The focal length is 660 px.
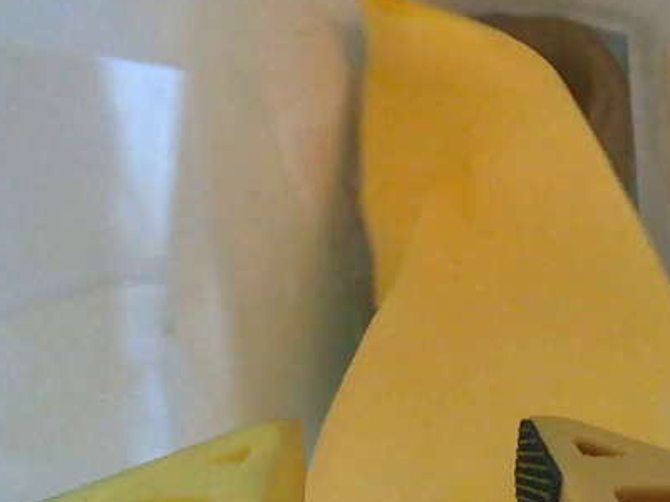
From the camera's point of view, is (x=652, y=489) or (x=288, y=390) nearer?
(x=652, y=489)

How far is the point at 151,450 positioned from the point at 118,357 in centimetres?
2.0

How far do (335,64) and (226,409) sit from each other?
0.117 meters

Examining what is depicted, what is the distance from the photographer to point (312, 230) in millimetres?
204

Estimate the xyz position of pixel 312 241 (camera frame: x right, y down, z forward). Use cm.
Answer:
(-0.7, -0.3, 20.5)

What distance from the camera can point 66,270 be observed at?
0.352 ft

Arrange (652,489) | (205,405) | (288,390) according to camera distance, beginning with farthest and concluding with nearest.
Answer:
1. (288,390)
2. (205,405)
3. (652,489)

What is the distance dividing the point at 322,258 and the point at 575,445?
141 mm

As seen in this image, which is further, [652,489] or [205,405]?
[205,405]

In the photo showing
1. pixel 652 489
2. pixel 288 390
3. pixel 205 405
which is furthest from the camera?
pixel 288 390

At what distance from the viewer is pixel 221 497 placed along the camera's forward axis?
0.236 feet

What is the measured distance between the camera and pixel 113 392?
0.117m

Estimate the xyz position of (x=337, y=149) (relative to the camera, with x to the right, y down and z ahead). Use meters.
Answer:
(0.001, -0.034, 0.219)

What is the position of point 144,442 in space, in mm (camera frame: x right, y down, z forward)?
(-34, 34, 124)

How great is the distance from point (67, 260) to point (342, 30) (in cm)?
14.1

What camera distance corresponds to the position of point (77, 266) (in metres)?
0.109

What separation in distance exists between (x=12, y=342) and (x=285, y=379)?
9.4 centimetres

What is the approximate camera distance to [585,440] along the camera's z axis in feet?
0.262

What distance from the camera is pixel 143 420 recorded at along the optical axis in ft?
0.406

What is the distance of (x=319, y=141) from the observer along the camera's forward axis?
0.206 metres

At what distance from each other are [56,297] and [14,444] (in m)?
0.022

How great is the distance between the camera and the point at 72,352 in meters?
0.110
